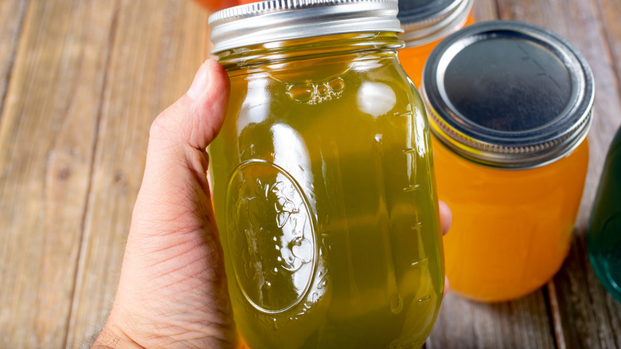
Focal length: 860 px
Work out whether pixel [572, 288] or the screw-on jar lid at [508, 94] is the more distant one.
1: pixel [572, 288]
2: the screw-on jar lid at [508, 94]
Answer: 1
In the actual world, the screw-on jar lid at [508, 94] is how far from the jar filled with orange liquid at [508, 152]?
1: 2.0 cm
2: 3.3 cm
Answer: 2
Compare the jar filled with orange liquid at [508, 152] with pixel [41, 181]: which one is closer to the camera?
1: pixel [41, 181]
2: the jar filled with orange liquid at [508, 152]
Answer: 2
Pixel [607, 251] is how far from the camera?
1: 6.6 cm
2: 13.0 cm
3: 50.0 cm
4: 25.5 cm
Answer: 3
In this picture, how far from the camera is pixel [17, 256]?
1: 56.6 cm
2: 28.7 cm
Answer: 1
